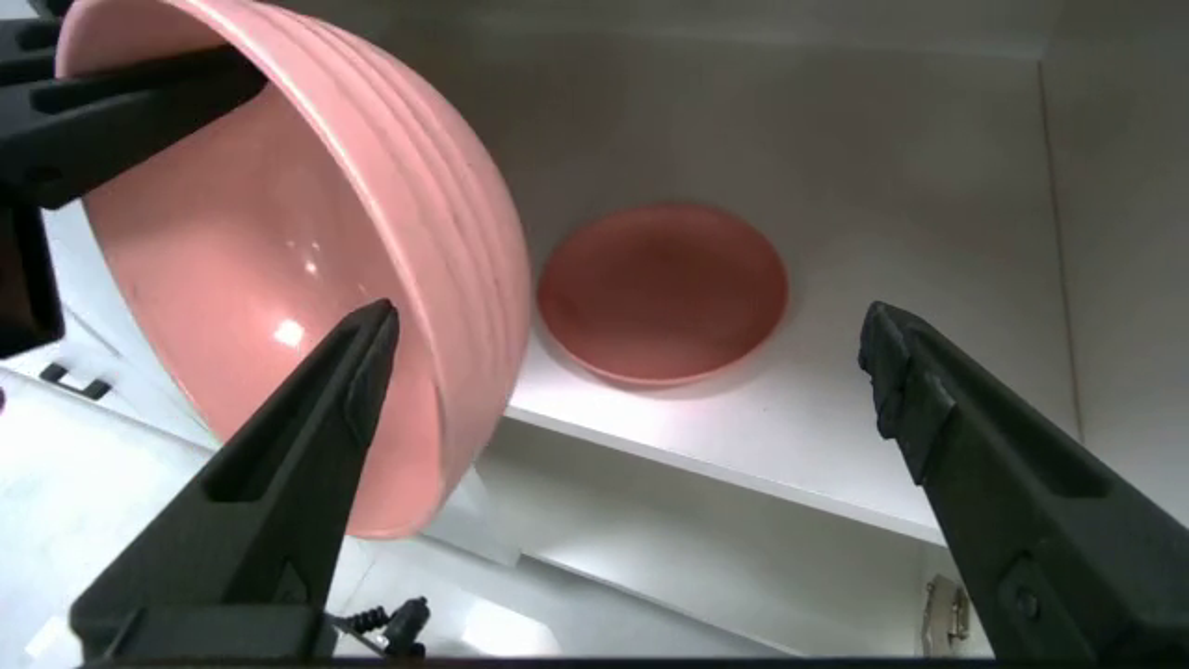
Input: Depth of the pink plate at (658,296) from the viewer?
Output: Estimated at 38.2 centimetres.
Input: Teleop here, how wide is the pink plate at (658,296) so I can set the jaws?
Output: I'd estimate 15.1 centimetres.
